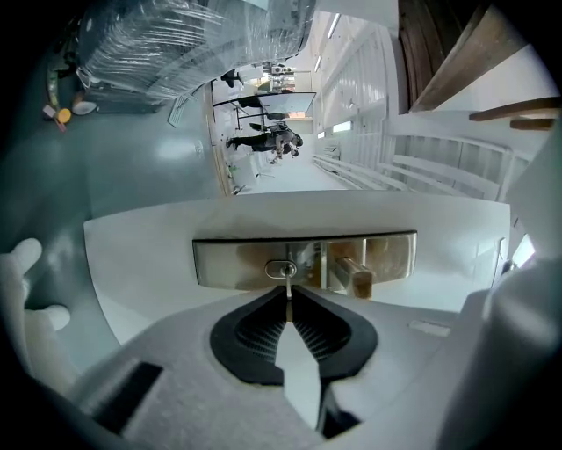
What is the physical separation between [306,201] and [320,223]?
0.036 m

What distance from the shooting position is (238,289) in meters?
0.183

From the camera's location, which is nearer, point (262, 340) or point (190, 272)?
point (262, 340)

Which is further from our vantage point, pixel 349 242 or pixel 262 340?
pixel 349 242

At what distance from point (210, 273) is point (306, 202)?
0.586ft

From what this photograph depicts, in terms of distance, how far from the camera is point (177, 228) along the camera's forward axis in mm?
189

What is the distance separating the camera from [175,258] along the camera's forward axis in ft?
0.632

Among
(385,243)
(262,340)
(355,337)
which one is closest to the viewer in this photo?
(355,337)

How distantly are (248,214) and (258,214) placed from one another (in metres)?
0.014

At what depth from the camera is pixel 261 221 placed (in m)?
0.182

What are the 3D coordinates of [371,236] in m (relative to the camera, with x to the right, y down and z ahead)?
(0.128, 0.019, 0.170)

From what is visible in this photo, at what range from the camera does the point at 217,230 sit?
0.185 m

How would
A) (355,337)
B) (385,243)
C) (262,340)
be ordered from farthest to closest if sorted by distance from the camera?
(385,243) → (262,340) → (355,337)

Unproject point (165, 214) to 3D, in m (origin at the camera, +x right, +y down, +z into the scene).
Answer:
(-0.206, -0.016, 0.190)

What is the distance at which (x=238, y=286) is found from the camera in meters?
0.182

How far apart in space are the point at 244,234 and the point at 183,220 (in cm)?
11.1

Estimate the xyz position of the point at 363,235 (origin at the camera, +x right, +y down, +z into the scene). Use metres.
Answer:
(0.117, 0.016, 0.174)

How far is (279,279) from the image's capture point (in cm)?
17.5

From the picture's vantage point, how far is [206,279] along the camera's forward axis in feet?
0.605

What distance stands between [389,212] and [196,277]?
0.330 metres

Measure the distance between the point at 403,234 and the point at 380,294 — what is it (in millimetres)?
109

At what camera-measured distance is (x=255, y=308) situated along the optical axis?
0.071 meters

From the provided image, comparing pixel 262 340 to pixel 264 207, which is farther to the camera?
pixel 264 207
